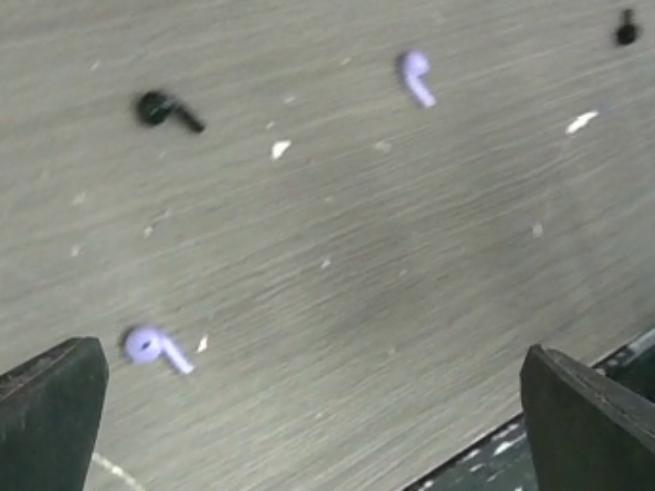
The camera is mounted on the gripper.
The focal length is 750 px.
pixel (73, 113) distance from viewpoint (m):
0.33
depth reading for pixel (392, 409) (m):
0.40
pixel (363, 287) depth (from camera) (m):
0.40
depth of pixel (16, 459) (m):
0.10
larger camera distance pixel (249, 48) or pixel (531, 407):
pixel (249, 48)
